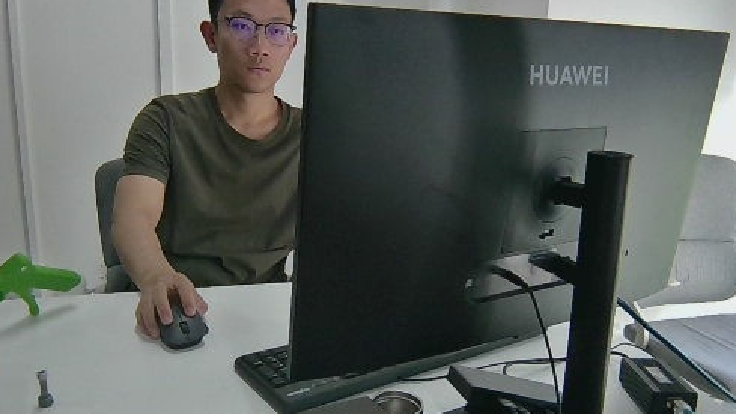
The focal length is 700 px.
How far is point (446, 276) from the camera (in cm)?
64.4
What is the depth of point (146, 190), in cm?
131.9
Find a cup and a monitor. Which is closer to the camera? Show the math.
Cup: pixel (399, 405), depth ≈ 74.6 cm
Monitor: pixel (447, 119), depth ≈ 58.8 cm
Compare the depths: 58.8 < 74.6
Closer to the camera: monitor
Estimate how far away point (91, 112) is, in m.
2.186
